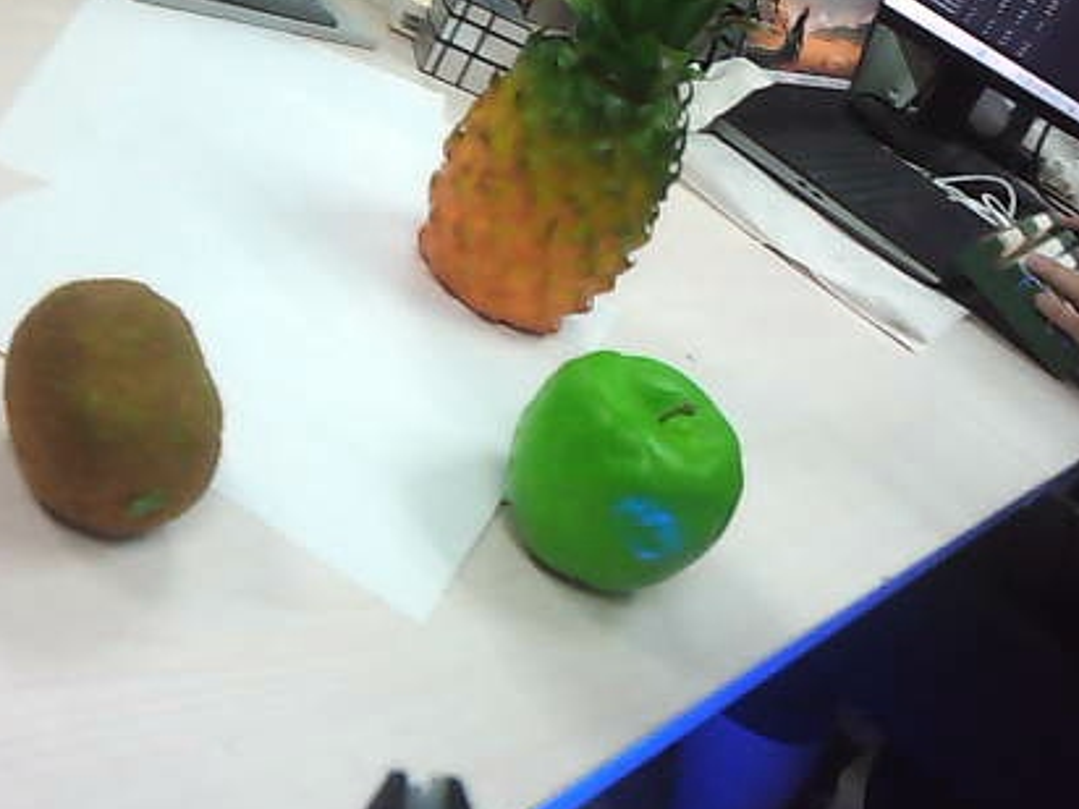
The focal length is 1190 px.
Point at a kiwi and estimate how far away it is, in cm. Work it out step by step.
Location: (111, 396)
Endpoints: (62, 286), (155, 525)
Size in the image = √((155 − 62)² + (525 − 286)²) = 256 px
Real size ≈ 6.9 cm
Distance = focal length × real size / size in the image = 1190 × 6.9 / 256 = 32.1 cm
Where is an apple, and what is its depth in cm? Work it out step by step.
Location: (624, 480)
Endpoints: (551, 567), (691, 380)
Size in the image = √((691 − 551)² + (567 − 380)²) = 234 px
Real size ≈ 8.1 cm
Distance = focal length × real size / size in the image = 1190 × 8.1 / 234 = 41.2 cm
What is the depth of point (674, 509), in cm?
38.2
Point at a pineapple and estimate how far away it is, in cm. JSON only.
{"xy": [548, 192], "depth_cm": 50.4}
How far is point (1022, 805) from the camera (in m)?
0.942
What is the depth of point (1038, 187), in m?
1.693
